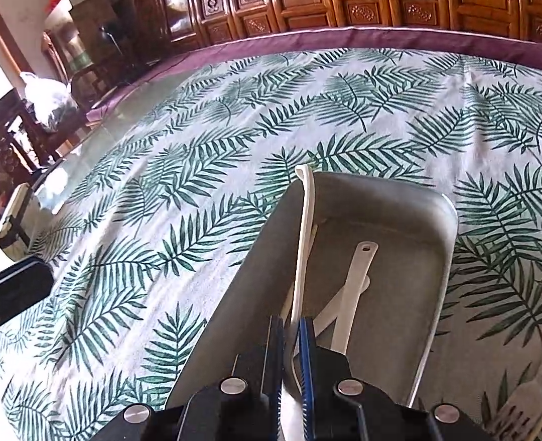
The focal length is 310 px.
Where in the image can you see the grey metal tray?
(441, 233)

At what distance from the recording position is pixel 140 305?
0.270 meters

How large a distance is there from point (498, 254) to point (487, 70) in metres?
0.373

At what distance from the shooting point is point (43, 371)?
253 millimetres

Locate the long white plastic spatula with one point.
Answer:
[305,233]

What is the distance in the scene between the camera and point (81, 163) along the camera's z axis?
58.8cm

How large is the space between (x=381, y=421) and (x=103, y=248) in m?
0.373

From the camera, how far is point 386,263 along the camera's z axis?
21.7 cm

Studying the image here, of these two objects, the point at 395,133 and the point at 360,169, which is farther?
the point at 395,133

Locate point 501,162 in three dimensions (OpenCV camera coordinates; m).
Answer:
(0.231, -0.065, 0.247)

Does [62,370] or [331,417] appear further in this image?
[62,370]

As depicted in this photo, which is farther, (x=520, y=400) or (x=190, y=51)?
(x=190, y=51)

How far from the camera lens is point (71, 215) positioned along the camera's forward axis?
0.447m

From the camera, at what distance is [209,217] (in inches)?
12.52

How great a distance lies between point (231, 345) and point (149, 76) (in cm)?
154.2

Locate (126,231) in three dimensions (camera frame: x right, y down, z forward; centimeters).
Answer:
(-18.0, 1.1, 35.5)

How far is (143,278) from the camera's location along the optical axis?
292 mm

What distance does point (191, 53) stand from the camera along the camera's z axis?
4.510 feet

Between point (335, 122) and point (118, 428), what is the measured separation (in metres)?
0.370

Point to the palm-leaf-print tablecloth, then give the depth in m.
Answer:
[192, 193], 0.356 m
